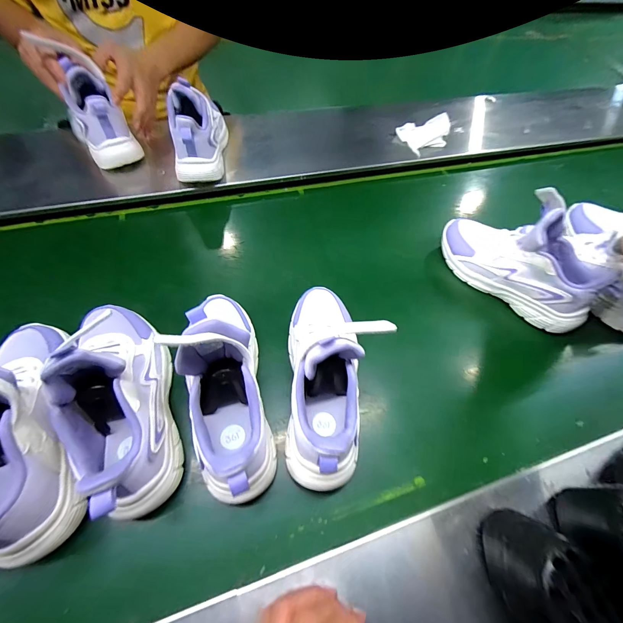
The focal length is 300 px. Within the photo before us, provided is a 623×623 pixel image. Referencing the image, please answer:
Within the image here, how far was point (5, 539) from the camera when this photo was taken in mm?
245

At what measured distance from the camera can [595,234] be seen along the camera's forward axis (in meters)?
0.55

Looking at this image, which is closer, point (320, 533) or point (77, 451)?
point (77, 451)

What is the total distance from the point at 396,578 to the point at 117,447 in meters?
0.31

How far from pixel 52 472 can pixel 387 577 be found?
13.05 inches

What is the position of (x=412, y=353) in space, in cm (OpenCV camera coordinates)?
(18.8, 7.8, 56.0)

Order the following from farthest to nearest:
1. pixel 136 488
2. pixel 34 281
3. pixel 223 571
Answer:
1. pixel 34 281
2. pixel 223 571
3. pixel 136 488

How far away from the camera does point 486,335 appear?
0.51 meters

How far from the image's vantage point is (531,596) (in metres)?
0.24

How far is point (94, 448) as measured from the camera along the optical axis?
1.000ft

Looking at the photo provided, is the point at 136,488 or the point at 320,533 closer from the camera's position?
the point at 136,488

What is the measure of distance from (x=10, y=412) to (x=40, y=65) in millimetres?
589

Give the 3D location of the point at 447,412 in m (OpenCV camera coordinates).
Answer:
(0.237, 0.176, 0.524)

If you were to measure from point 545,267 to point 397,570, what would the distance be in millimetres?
416

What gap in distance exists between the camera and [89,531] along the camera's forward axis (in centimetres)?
30.9

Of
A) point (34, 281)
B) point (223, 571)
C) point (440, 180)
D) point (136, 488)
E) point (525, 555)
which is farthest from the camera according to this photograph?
point (440, 180)

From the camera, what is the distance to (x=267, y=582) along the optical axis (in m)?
0.28

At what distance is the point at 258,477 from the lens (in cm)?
30.6

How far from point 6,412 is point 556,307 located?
0.66 meters

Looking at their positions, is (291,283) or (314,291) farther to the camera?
(291,283)

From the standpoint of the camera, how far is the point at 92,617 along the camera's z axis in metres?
0.28

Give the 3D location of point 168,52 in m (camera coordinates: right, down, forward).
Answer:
(-0.300, -0.545, 0.635)

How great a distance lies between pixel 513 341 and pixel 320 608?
448mm
